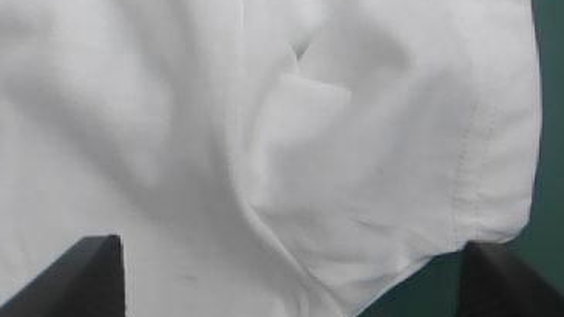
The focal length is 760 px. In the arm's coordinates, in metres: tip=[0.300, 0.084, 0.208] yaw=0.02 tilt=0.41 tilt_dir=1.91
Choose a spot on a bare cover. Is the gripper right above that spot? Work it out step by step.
Bare cover: at (408, 98)
Where the gripper would land: (335, 205)
Gap right in the picture ≈ 0.021 m
Gap up in the picture ≈ 0.033 m
Picture right, in the arm's axes = (cos(yaw), sin(yaw)) = (cos(0.02), sin(0.02)) = (1.000, 0.020)
Picture up, in the arm's axes = (-sin(yaw), cos(yaw)) = (-0.020, 1.000)
Move = gap right × picture right + gap up × picture up = 0.021 × (1.000, 0.020) + 0.033 × (-0.020, 1.000) = (0.020, 0.033) m
New position = tip + move = (0.300, 0.084) + (0.020, 0.033) = (0.320, 0.117) m
Distance to move = √(0.020² + 0.033²) = 0.039 m
Lined up (within 0.02 m)? 0.039 ≥ 0.02, so no
